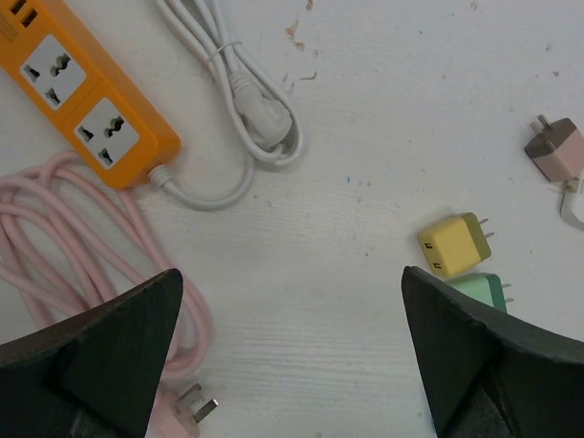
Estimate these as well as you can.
Report fingertip-to-orange power strip range. Answer in metres. Reply in plain English. Estimated at 0.187 meters.
